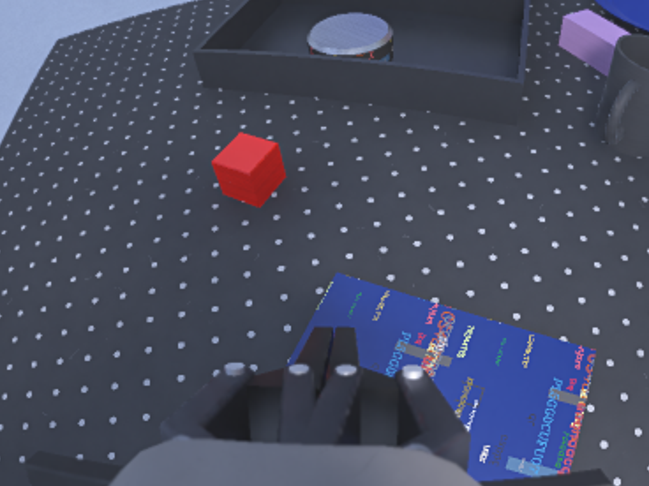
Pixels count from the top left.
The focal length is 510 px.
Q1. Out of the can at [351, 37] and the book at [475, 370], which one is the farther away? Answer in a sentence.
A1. Given the can at [351, 37] and the book at [475, 370], the farther one from the lens is the can.

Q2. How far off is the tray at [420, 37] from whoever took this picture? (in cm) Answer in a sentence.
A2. The range from the camera to the tray at [420, 37] is 51.6 cm.

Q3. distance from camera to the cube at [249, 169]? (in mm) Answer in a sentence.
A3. The cube at [249, 169] is at a depth of 361 mm.

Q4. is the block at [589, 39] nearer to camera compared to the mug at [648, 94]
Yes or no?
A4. no

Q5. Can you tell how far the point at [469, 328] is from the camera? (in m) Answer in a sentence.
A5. Measured from the camera, the point at [469, 328] is 0.292 m away.

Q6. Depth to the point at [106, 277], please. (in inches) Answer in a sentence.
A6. The estimated depth of the point at [106, 277] from the camera is 14.3 in.

